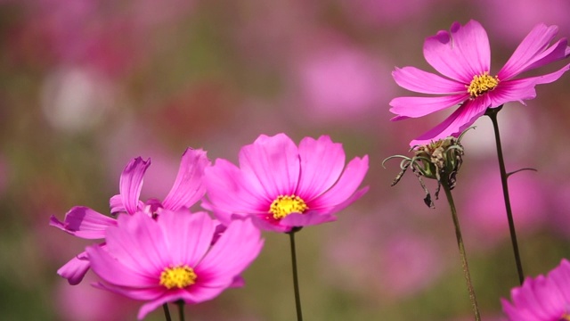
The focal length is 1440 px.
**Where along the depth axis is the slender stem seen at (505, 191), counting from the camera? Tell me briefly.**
The slender stem seen at (505, 191) sits 561 millimetres from the camera.

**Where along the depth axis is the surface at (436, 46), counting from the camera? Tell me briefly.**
The surface at (436, 46) sits 646 millimetres from the camera.

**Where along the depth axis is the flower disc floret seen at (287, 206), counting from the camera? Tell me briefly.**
The flower disc floret seen at (287, 206) sits 606 millimetres from the camera.

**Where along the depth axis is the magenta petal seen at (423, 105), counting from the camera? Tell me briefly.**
The magenta petal seen at (423, 105) sits 621 millimetres from the camera.

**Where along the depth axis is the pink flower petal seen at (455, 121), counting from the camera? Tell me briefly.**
The pink flower petal seen at (455, 121) sits 604 millimetres from the camera.

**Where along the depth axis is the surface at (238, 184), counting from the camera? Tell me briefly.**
The surface at (238, 184) sits 596 millimetres from the camera.

